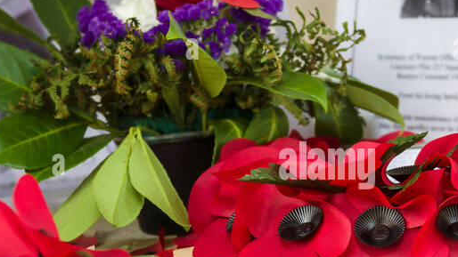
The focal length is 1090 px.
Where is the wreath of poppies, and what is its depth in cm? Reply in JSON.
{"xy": [407, 208], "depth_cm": 74.7}
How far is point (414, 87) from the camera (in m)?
0.975
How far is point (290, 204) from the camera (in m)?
0.760
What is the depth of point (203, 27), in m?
0.818
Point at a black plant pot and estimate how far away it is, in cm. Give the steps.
Location: (180, 172)
Edges: (151, 236), (194, 131)
Size in pixels = √((194 - 151)² + (236 - 131)²) = 113 px
Real size ≈ 8.9 cm
Distance = focal length × real size / size in pixels = 1090 × 8.9 / 113 = 85.8 cm
